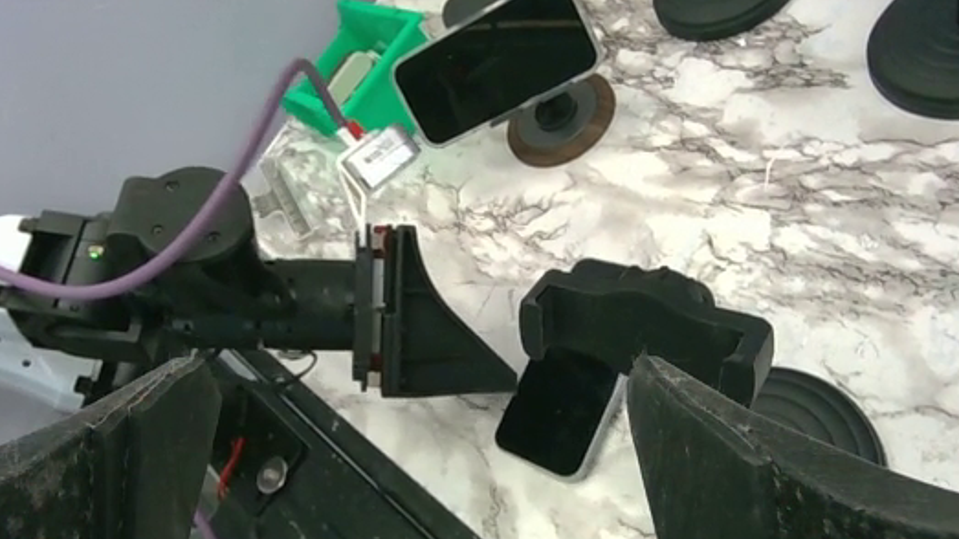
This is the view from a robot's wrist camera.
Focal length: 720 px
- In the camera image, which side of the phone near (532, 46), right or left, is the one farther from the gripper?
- Right
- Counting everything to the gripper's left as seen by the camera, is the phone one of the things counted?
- No
